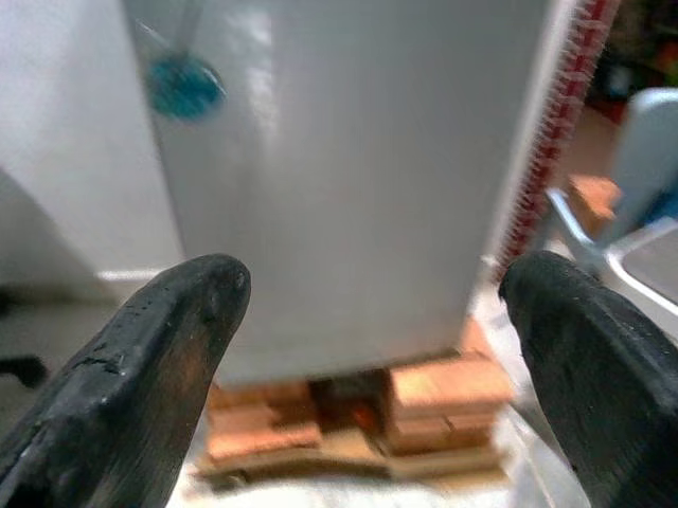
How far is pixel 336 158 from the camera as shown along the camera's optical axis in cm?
50.3

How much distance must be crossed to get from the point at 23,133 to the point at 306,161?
2.421ft

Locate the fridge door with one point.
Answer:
(359, 159)

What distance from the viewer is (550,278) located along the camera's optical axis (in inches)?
3.34

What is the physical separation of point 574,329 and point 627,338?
0.01 m

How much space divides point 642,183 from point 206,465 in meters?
0.98

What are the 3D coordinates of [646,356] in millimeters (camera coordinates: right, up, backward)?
(45, -15, -62)

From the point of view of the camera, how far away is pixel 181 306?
0.232 feet

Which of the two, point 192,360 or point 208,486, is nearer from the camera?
point 192,360

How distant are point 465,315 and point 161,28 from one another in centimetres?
60.4

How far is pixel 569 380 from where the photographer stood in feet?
0.25

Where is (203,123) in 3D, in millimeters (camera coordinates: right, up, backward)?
(-141, 136, -448)

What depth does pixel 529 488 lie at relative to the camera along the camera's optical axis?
78.4 cm

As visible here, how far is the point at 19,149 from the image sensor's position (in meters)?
0.89

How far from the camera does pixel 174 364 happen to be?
6.7cm

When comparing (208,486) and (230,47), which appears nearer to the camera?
(230,47)

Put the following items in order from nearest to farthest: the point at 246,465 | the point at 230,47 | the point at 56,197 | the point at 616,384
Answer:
the point at 616,384 < the point at 230,47 < the point at 246,465 < the point at 56,197

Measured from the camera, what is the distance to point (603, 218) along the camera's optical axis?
35.17 inches
